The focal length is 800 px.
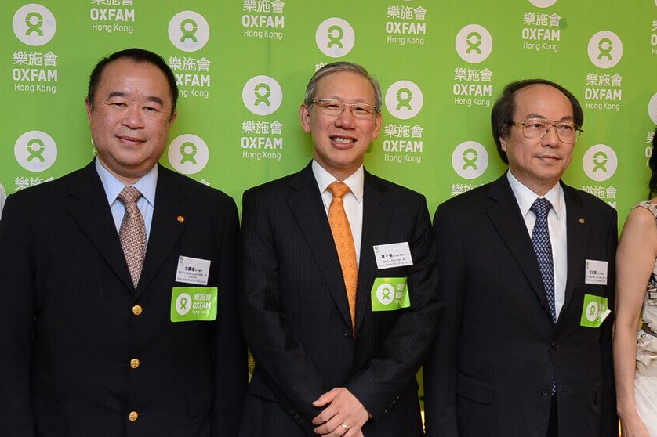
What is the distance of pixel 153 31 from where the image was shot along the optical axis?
285 centimetres

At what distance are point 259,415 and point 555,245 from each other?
1064 millimetres

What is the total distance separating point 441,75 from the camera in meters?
2.94

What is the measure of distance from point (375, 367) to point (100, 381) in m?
0.78

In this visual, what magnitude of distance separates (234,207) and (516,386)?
40.7 inches

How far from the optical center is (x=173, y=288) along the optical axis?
2345 millimetres

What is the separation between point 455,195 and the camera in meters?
2.93

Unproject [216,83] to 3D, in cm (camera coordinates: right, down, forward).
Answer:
(-39, -47, 287)

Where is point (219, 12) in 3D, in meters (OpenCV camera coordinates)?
(-0.38, -0.72, 2.87)

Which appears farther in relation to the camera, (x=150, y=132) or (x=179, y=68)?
(x=179, y=68)

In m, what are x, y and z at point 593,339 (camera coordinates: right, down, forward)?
(0.86, 0.39, 2.52)

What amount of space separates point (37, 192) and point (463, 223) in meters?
1.27

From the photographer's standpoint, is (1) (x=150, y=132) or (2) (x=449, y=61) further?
(2) (x=449, y=61)

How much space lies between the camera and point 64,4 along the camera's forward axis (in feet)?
9.29

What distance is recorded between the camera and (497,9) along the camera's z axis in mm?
2963

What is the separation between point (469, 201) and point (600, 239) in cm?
45

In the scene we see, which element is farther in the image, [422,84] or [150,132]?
[422,84]

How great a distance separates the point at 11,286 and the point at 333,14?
1.42 m

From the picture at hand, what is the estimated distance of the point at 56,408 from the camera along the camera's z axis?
2317 mm

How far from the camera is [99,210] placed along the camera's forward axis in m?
2.35

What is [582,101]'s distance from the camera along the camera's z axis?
2995mm
